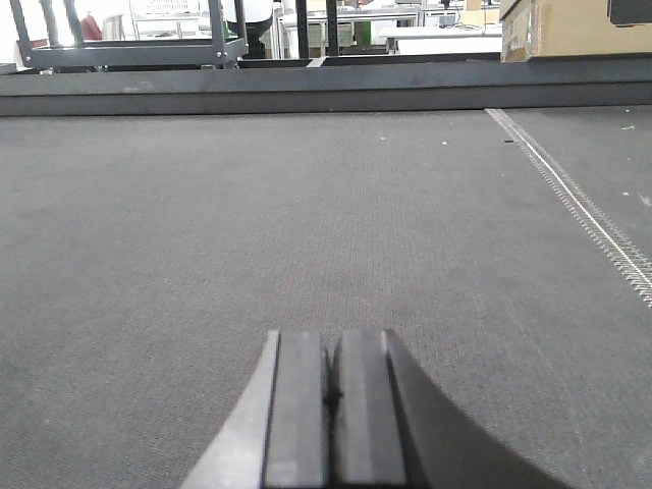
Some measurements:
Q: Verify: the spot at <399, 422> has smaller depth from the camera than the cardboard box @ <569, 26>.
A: yes
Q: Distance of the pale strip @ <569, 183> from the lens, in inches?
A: 21.6 inches
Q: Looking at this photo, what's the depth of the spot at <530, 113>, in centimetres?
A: 83.0 centimetres
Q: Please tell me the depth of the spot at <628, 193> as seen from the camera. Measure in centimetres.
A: 51.8 centimetres
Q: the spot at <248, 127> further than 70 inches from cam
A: no
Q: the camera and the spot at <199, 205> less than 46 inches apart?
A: yes
